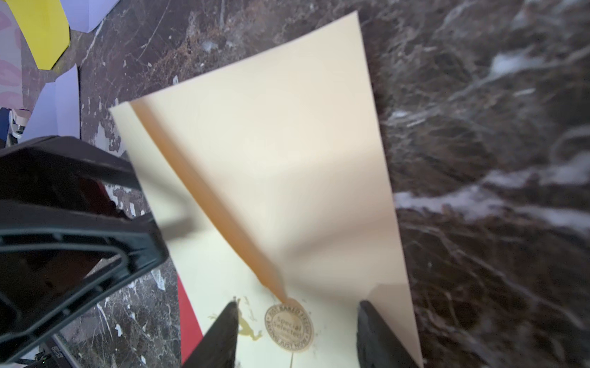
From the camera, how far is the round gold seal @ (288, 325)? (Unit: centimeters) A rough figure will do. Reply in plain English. In this image, the depth of the round gold seal @ (288, 325) is roughly 11 cm.
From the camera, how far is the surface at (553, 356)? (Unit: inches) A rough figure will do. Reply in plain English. Looking through the camera, the surface at (553, 356) is about 3 in away.
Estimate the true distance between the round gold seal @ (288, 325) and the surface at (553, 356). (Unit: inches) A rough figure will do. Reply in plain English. A string stretched from the round gold seal @ (288, 325) to the surface at (553, 356) would measure 4 in.
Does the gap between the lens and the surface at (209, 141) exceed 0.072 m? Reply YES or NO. YES
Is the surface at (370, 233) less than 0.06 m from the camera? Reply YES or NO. NO
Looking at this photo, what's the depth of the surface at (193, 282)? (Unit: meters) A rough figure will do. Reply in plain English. The distance between the lens and the surface at (193, 282) is 0.13 m.
